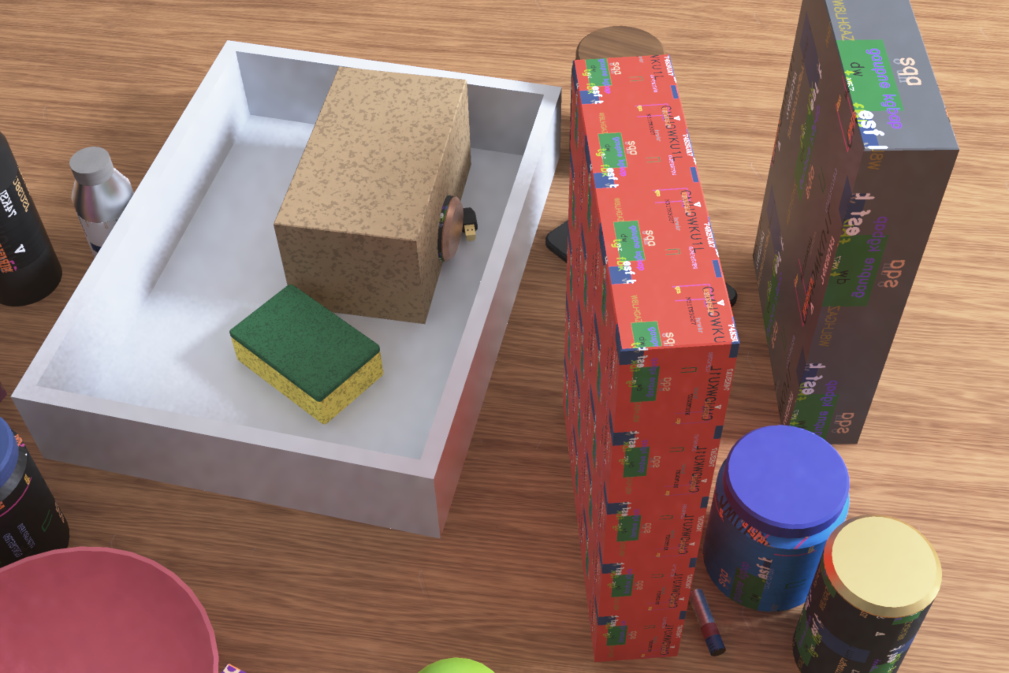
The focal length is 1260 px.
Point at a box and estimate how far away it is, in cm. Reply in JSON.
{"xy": [640, 352], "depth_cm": 56.2}
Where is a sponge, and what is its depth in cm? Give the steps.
Location: (307, 353)
Endpoints: (254, 311), (361, 393)
Size in pixels = sqrt((361 - 254)^2 + (393 - 311)^2) = 135 px
True size ≈ 10.4 cm
Depth = focal length * true size / size in pixels = 1260 * 10.4 / 135 = 97.1 cm
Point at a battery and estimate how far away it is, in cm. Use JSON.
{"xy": [706, 622], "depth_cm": 81.2}
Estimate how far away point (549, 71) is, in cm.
118.6
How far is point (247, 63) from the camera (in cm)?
110.2
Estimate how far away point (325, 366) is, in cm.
91.6
